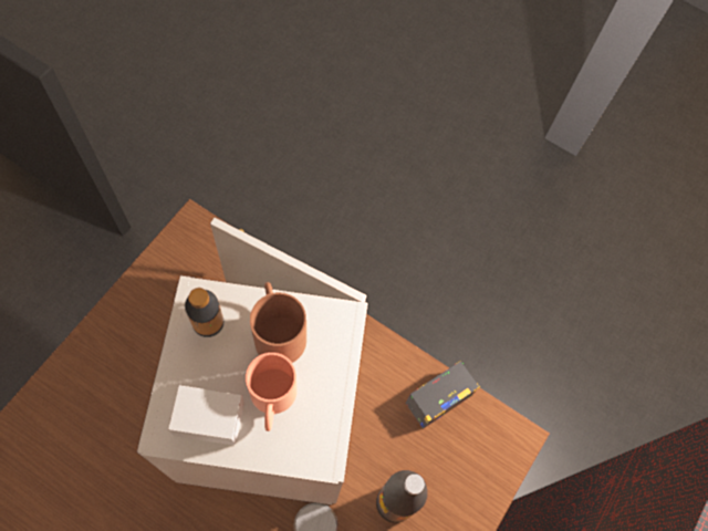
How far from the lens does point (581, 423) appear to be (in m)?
2.46

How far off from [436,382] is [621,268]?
1.48 metres

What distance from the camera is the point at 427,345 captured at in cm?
254.3

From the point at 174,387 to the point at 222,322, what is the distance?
131 millimetres

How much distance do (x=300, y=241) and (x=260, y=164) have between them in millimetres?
357

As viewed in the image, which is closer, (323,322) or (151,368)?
(323,322)

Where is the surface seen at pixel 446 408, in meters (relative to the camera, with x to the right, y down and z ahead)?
(0.184, 0.285, 1.470)

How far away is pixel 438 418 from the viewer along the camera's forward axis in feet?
5.05

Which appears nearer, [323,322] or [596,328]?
[323,322]

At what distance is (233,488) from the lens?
1425 millimetres

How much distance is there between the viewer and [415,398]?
58.04 inches

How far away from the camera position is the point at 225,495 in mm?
1458

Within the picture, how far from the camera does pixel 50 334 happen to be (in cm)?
248.3

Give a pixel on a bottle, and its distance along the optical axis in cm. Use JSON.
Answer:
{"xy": [402, 497], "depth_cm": 125.2}

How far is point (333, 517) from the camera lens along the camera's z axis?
141.9 cm

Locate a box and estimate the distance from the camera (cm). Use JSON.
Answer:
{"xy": [441, 394], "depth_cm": 148.1}

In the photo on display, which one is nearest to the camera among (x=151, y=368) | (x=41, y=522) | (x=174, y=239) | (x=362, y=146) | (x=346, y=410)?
(x=346, y=410)

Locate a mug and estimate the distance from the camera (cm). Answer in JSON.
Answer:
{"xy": [271, 384], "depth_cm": 121.2}

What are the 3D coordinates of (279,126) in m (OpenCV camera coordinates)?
(-0.289, -0.538, 2.863)

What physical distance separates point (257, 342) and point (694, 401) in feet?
6.29
